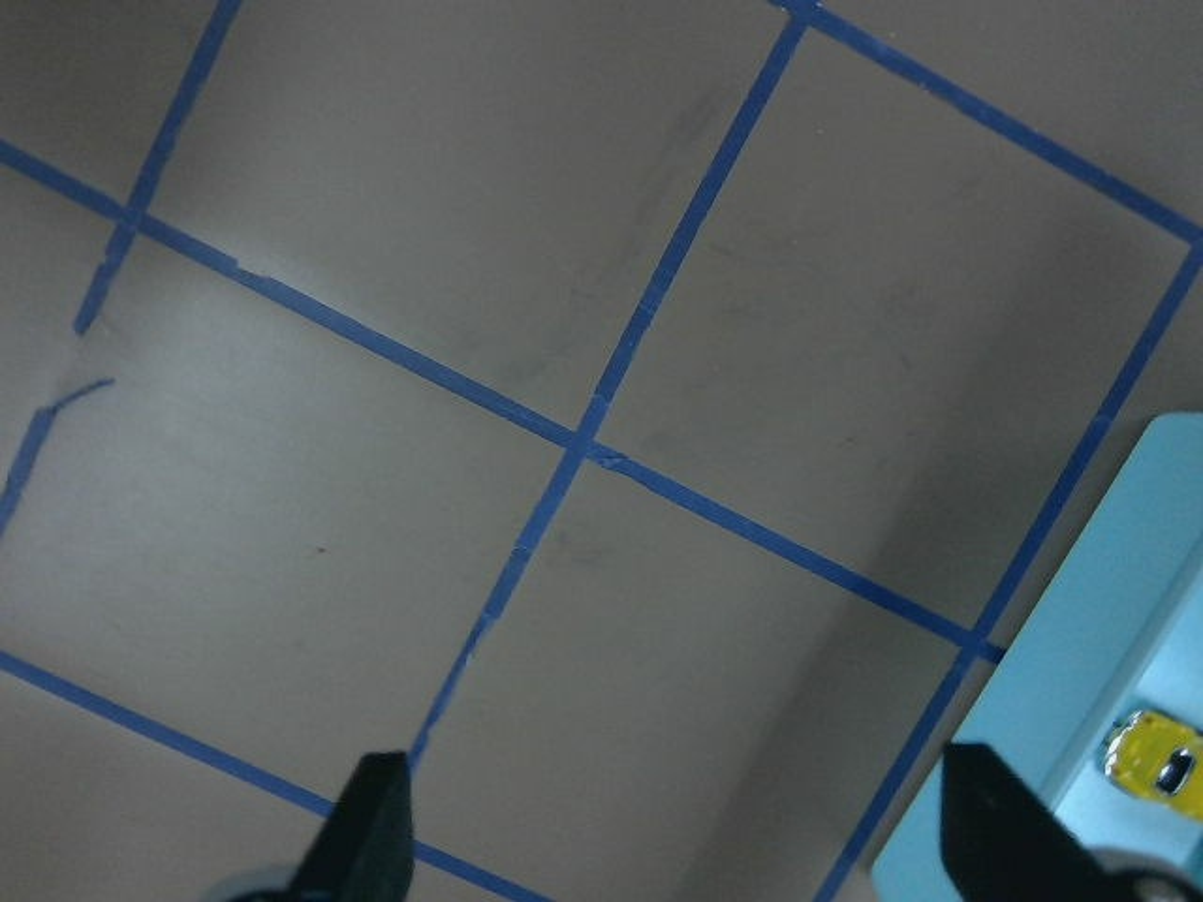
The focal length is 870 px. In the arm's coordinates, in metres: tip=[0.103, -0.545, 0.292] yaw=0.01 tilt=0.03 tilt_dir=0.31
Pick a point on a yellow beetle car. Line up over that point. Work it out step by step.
Yellow beetle car: at (1151, 750)
Where the gripper would land: (615, 515)
Gap right in the picture ≈ 0.277 m
Gap up in the picture ≈ -0.126 m
Picture right, in the arm's axes = (cos(yaw), sin(yaw)) = (cos(0.01), sin(0.01)) = (1.000, 0.010)
Picture up, in the arm's axes = (-sin(yaw), cos(yaw)) = (-0.010, 1.000)
Move = gap right · picture right + gap up · picture up = 0.277 · (1.000, 0.010) + (-0.126) · (-0.010, 1.000) = (0.278, -0.123) m
New position = tip + move = (0.103, -0.545) + (0.278, -0.123) = (0.381, -0.668) m
Distance to move = √(0.278² + (-0.123)²) = 0.304 m
Already lined up (within 0.02 m)? 0.304 ≥ 0.02, so no
